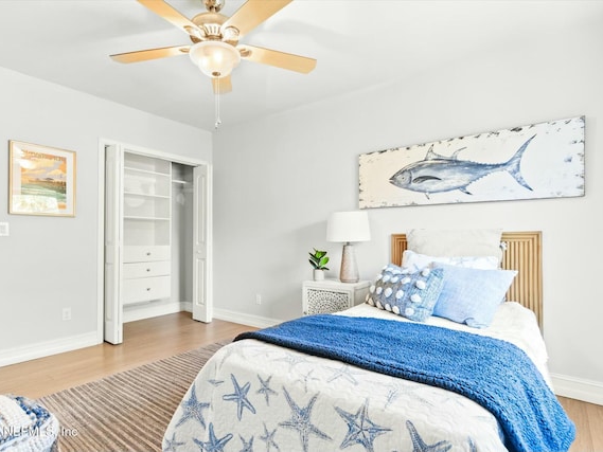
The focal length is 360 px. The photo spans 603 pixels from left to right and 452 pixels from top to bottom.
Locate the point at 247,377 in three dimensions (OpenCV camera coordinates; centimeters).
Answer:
(-22, 62, 147)

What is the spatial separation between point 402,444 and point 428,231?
7.15ft

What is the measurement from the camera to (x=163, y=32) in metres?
2.52

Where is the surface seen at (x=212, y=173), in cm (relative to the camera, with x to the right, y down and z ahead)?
(-121, -72, 487)

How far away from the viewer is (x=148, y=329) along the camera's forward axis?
429 centimetres

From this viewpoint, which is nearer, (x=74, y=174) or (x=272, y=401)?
(x=272, y=401)

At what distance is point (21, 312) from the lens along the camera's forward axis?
125 inches

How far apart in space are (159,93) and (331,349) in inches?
126

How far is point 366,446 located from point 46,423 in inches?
41.0

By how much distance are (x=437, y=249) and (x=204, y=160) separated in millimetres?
3256

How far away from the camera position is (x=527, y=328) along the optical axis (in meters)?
2.05

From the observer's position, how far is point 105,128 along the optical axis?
3.81m

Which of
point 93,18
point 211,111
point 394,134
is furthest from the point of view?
point 211,111

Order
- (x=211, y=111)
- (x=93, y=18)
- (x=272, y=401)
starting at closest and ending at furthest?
(x=272, y=401) → (x=93, y=18) → (x=211, y=111)

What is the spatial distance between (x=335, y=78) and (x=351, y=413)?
2.90 metres

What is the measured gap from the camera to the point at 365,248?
3.50 metres

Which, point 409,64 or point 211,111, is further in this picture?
point 211,111

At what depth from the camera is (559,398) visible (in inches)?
98.3

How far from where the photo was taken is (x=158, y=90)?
3.53m

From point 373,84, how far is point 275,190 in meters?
1.59

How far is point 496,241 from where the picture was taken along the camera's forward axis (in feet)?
8.77

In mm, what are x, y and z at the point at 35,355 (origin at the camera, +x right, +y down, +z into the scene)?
(-2407, 1170, 3232)

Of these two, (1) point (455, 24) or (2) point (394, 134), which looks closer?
(1) point (455, 24)
